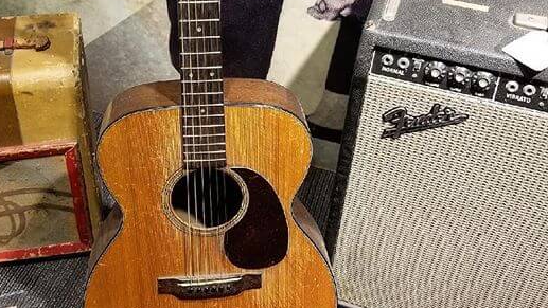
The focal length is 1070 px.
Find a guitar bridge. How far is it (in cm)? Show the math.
Pixel: (208, 286)
Edges: (157, 289), (261, 284)
Size in pixels = sqrt((261 - 157)**2 + (289 - 284)**2) = 104 px
True size ~ 14.1 cm
Depth = focal length * true size / size in pixels = 1070 * 14.1 / 104 = 145.1 cm
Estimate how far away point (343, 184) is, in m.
1.52
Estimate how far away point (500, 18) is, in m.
1.40
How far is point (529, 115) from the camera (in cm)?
136.3
